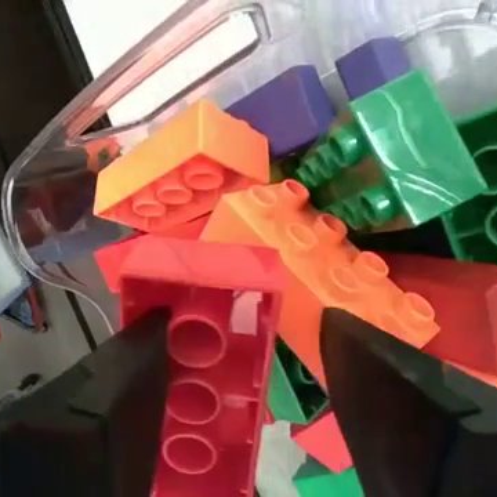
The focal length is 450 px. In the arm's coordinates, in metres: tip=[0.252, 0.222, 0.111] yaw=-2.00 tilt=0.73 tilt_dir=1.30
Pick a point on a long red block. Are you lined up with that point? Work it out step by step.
Long red block: at (202, 365)
Going straight down, the gripper lands at: (252, 326)
Offset right in the image ≈ 0.001 m
Offset up in the image ≈ 0.002 m
Image right, in the arm's axes = (cos(yaw), sin(yaw)) = (cos(-2.00), sin(-2.00)) = (-0.416, -0.909)
Image up, in the arm's axes = (-sin(yaw), cos(yaw)) = (0.909, -0.416)
Move = offset right × image right + offset up × image up = 0.001 × (-0.416, -0.909) + 0.002 × (0.909, -0.416) = (0.001, -0.002) m
Target = tip + move = (0.252, 0.222) + (0.001, -0.002) = (0.253, 0.220) m
Distance to move = √(0.001² + (-0.002)²) = 0.002 m
Lined up (within 0.02 m)? 0.002 < 0.02, so yes
